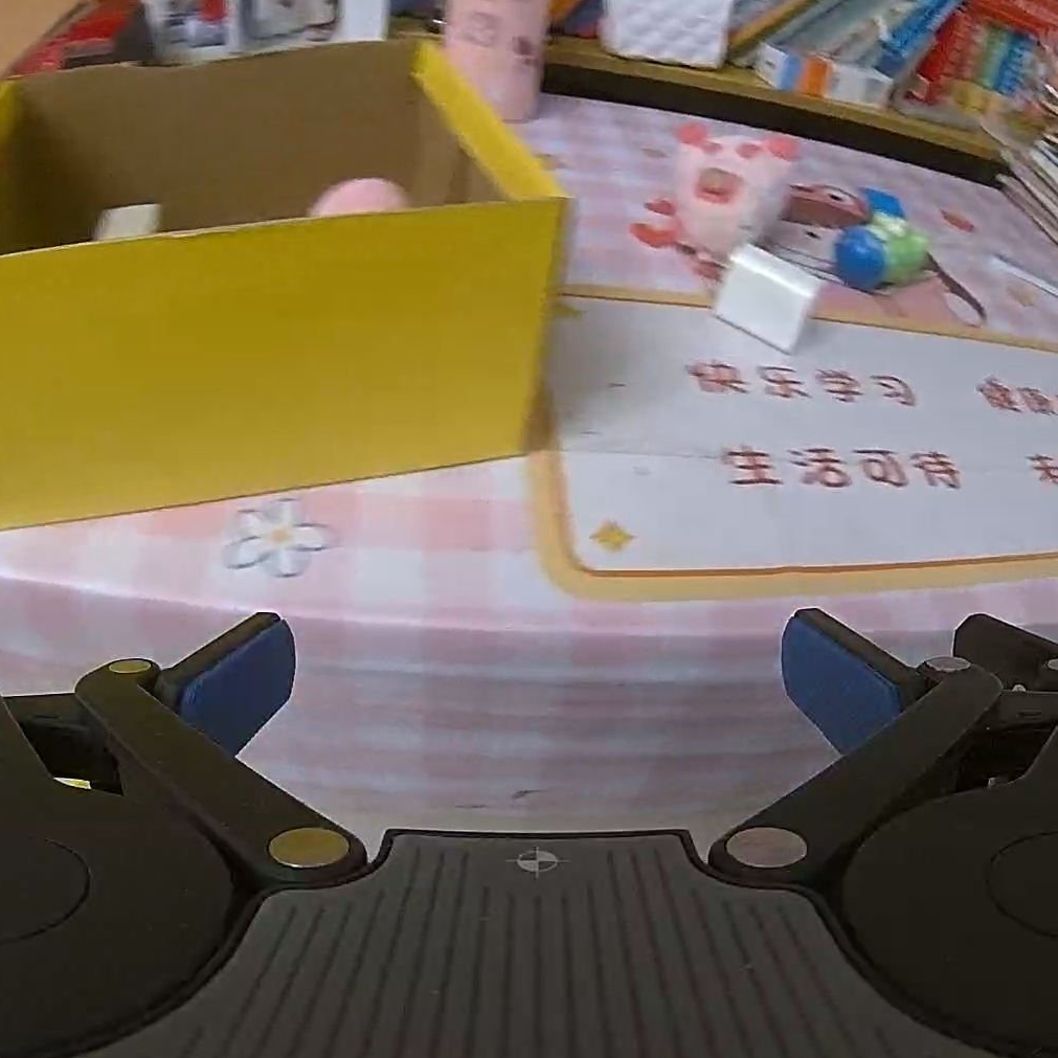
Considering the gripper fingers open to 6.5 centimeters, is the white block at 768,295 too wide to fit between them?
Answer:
no
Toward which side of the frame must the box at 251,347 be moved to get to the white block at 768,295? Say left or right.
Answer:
right
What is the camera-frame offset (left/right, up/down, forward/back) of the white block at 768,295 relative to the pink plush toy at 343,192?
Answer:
right by 20.9 centimeters, down by 2.7 centimeters and forward by 9.8 centimeters
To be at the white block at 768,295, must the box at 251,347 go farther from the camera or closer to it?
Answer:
farther
